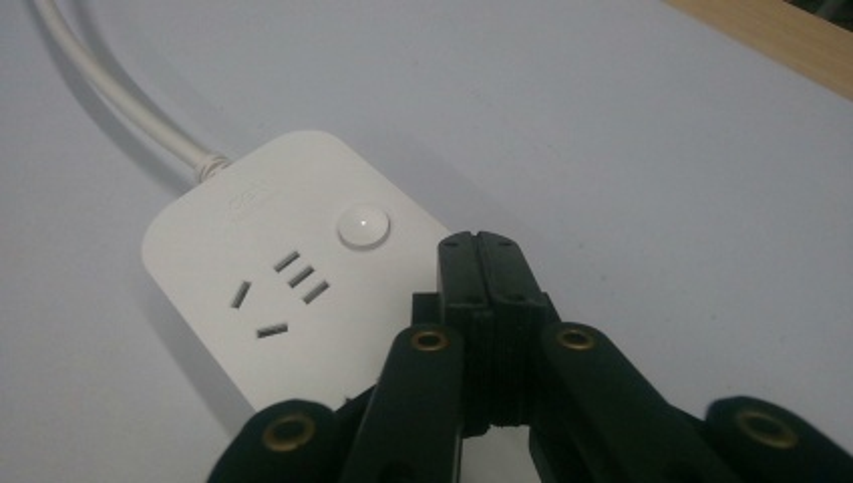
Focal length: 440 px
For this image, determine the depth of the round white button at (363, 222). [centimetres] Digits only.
12
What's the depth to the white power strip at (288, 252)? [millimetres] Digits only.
120
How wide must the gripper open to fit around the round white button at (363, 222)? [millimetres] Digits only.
14
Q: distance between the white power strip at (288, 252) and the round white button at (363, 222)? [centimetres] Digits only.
2
